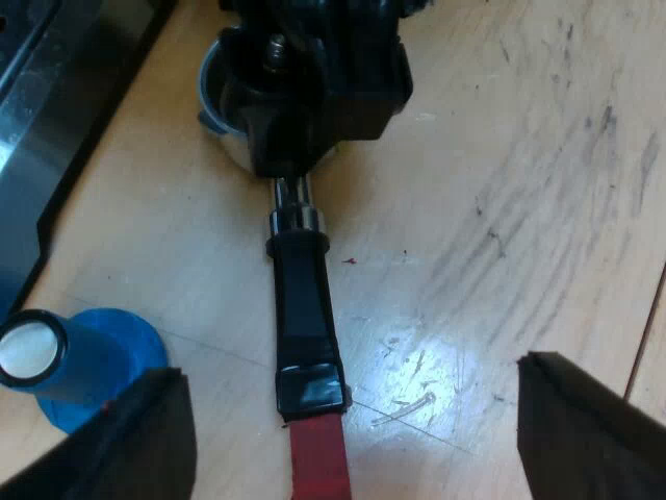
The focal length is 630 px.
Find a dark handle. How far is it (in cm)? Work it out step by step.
Position in the image: (308, 377)
Endpoints: (296, 230), (312, 413)
Size in the image = √((312 - 296)² + (413 - 230)²) = 184 px
Real size ≈ 7.1 cm
Distance = focal length · real size / size in the image = 630 · 7.1 / 184 = 24.3 cm
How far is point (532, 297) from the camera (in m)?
0.264
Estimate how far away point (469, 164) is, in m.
0.281
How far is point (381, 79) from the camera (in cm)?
16.5
